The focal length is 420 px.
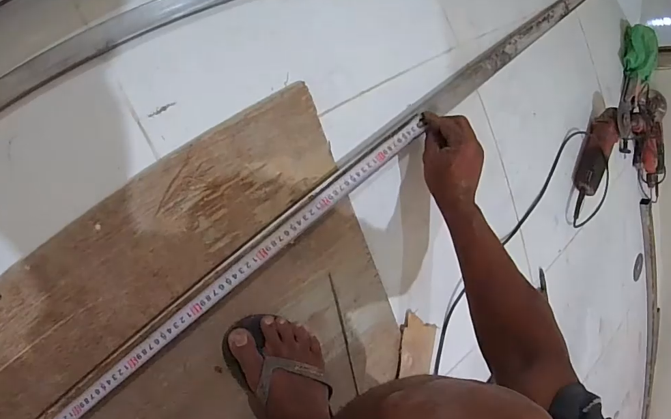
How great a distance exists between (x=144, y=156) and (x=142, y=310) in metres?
0.178

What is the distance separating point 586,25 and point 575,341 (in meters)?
0.835

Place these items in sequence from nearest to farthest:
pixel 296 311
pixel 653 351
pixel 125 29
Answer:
1. pixel 125 29
2. pixel 296 311
3. pixel 653 351

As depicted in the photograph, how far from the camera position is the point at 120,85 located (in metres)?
0.412

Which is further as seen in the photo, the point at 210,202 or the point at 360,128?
the point at 360,128

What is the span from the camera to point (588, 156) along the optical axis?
0.853m

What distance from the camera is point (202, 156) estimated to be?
18.03 inches

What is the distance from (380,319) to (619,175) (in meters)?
0.881

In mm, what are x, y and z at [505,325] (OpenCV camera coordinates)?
(183, 119, 408)

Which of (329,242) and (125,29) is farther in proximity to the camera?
(329,242)

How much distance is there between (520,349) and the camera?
1.253 ft

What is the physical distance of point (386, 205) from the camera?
1.950ft

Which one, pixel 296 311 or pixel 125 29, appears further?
pixel 296 311

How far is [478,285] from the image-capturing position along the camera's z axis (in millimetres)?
466

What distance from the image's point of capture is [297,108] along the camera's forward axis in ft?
1.669

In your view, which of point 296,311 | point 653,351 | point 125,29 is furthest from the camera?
point 653,351

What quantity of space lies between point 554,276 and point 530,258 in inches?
4.58

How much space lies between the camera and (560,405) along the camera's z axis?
259mm

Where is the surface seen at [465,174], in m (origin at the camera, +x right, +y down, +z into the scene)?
(0.166, -0.046, 0.519)

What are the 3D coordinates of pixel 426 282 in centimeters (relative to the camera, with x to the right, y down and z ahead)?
(14.6, 11.4, 65.0)

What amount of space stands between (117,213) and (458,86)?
531 millimetres

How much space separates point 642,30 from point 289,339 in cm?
131.2

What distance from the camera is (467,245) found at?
1.628ft
